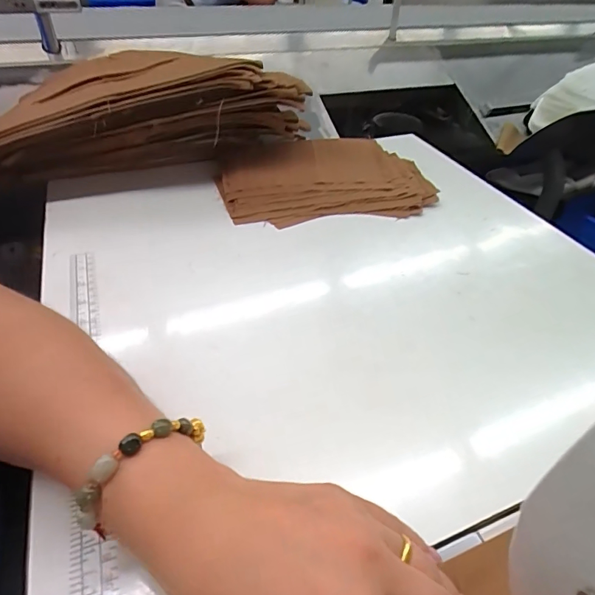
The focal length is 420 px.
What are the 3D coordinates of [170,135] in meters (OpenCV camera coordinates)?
(-0.151, -0.193, 0.503)

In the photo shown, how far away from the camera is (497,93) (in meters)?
1.04

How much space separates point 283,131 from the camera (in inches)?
21.36

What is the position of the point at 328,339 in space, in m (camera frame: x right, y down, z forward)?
(0.037, 0.050, 0.503)

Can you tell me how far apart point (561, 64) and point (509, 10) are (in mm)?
269

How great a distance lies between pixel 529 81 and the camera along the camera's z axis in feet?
3.37

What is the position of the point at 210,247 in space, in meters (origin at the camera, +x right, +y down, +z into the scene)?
(-0.096, -0.055, 0.463)

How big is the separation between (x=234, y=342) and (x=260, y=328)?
3.5cm

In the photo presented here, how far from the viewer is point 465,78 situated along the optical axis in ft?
3.30

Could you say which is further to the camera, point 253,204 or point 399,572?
point 253,204

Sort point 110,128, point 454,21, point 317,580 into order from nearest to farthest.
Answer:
point 317,580 → point 110,128 → point 454,21

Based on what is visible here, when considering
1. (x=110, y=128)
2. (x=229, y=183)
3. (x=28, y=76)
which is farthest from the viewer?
(x=28, y=76)

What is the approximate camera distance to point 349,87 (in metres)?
0.86

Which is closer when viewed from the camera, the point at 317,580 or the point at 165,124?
the point at 317,580

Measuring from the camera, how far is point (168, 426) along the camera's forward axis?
222 millimetres

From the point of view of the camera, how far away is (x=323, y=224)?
481 millimetres

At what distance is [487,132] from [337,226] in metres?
0.65

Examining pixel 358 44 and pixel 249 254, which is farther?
pixel 358 44

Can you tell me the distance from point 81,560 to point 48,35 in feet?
2.80

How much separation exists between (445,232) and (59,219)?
0.43 m

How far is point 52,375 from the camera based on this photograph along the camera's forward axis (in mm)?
231

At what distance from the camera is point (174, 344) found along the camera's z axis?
49.0 centimetres

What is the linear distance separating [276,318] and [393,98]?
69.4 centimetres
